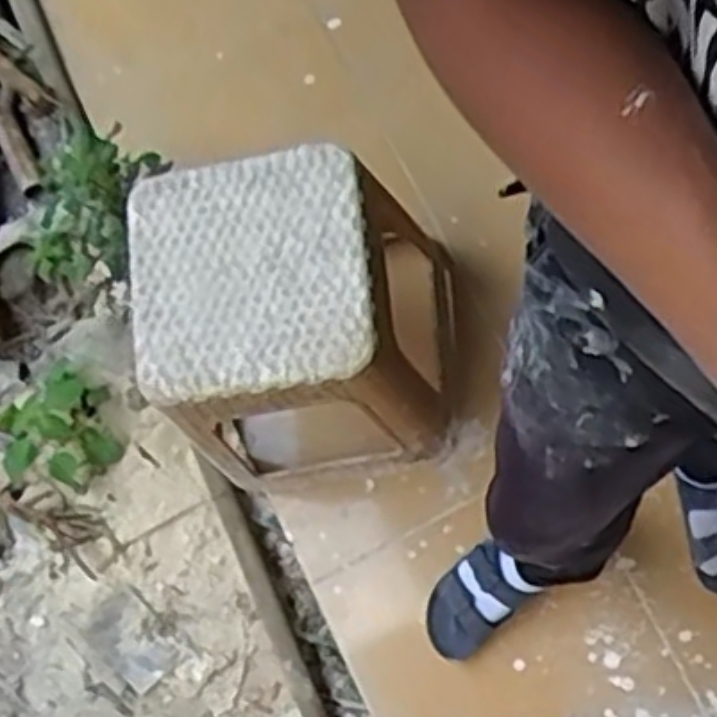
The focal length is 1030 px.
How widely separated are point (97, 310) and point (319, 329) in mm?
568

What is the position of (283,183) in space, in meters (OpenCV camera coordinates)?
(-0.079, -0.189, 1.195)

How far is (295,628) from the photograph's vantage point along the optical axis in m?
1.421

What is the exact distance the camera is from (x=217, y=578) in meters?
1.455

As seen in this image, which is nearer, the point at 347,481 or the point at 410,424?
the point at 410,424

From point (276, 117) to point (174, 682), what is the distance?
82.0 centimetres

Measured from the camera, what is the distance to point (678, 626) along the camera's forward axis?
1255 millimetres

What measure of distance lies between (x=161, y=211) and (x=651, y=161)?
928 millimetres

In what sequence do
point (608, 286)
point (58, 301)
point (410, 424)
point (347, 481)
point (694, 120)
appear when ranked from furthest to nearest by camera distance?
point (58, 301) > point (347, 481) > point (410, 424) > point (608, 286) > point (694, 120)

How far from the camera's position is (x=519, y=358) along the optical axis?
70.9cm

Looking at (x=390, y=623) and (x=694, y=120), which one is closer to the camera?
(x=694, y=120)

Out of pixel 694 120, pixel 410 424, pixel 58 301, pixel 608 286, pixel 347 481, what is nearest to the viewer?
pixel 694 120

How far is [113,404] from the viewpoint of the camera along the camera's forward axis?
1.545m

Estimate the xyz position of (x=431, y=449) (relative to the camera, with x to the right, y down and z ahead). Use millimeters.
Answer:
(100, 124, 1370)

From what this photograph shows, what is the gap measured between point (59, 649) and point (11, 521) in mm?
199

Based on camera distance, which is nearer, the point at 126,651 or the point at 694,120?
the point at 694,120

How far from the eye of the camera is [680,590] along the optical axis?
1265mm

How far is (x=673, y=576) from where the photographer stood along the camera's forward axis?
127.2cm

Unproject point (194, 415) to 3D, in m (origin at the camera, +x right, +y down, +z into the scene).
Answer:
(-0.187, 0.070, 1.224)

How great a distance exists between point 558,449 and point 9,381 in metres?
1.110

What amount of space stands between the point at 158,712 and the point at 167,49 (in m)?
0.963

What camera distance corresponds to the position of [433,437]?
1.361 metres

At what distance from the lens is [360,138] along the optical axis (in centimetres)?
156.9
